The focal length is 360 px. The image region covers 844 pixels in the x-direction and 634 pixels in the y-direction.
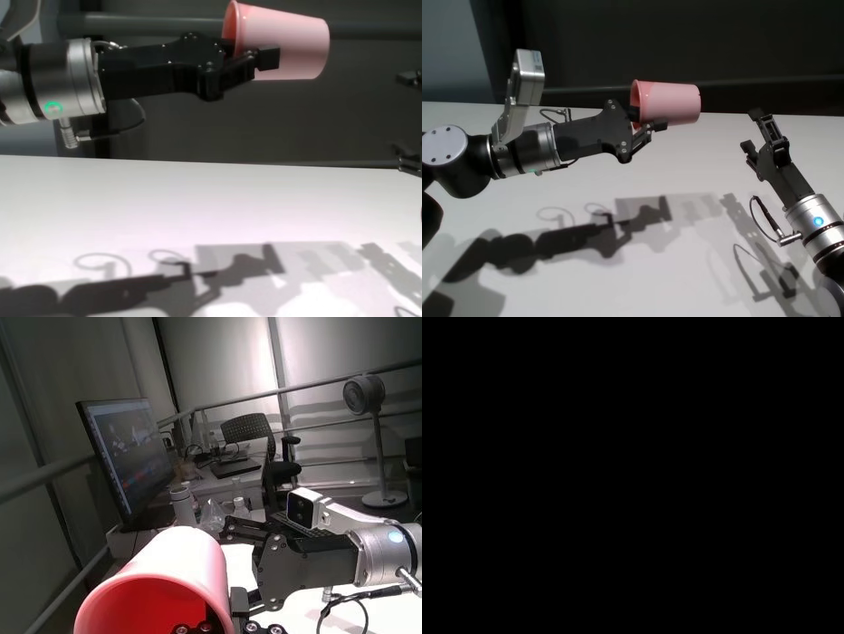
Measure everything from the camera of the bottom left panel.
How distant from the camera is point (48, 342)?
1.60 meters

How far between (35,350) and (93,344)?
2.060 ft

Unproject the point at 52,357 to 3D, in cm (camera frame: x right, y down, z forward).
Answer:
(-71.0, -52.9, 161.0)

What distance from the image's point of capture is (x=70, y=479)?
151.2 centimetres

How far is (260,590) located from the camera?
33.6 cm

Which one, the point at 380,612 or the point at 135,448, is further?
the point at 135,448

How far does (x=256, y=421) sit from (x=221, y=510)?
193.4cm

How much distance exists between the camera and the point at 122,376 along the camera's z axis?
244.0cm

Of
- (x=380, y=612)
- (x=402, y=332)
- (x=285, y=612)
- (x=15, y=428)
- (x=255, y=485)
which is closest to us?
(x=380, y=612)

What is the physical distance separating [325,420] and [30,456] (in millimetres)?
2545

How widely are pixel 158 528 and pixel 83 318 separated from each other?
1421mm

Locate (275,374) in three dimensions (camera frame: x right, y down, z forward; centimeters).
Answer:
(56.3, -87.7, 315.5)

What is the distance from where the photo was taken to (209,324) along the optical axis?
126.12 inches

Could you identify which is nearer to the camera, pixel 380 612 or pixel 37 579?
pixel 380 612

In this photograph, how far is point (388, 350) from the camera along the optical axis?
2.87 metres

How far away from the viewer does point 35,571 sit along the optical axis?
3.899 feet

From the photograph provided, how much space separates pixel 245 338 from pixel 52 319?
1.85 metres

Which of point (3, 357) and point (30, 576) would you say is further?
point (3, 357)

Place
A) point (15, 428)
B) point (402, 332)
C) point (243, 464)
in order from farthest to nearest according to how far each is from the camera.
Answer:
point (402, 332) > point (243, 464) > point (15, 428)

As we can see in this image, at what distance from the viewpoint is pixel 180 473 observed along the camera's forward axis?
1.90 m

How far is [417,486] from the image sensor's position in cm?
252.4

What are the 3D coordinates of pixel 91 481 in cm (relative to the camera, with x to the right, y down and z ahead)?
(-45.0, 2.3, 133.5)

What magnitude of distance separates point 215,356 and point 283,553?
10.386 ft
